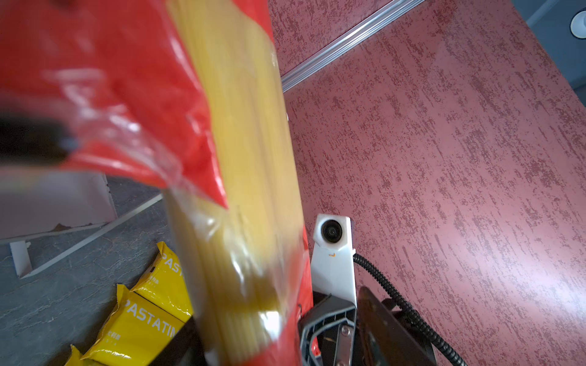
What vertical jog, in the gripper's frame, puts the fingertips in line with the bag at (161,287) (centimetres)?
down: 22.8
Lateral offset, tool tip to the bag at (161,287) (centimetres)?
left: 22.5
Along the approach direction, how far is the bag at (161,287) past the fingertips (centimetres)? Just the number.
17.9
